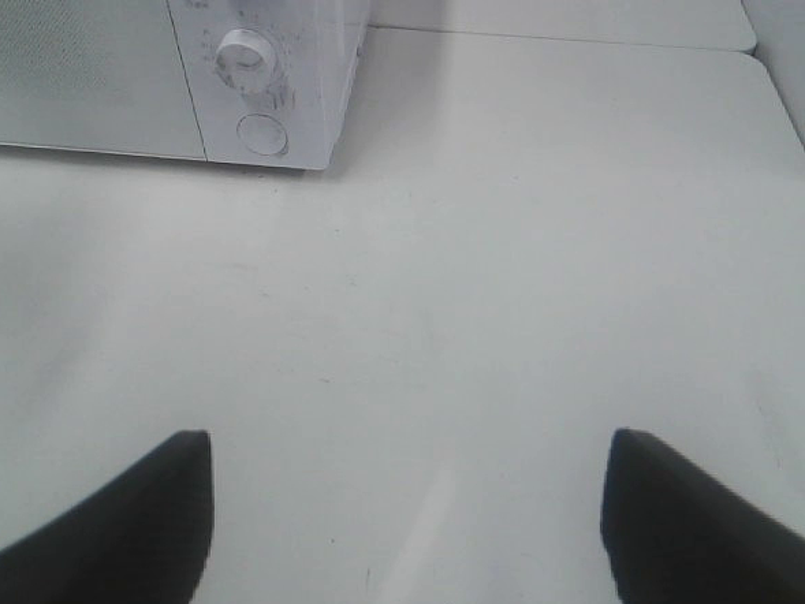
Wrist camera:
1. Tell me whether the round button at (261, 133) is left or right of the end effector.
Left
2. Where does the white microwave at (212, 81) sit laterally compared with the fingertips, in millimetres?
127 mm to the left
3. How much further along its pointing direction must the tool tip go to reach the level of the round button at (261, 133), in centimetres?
40.9 cm
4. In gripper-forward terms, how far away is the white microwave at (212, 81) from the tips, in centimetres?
39.1 cm
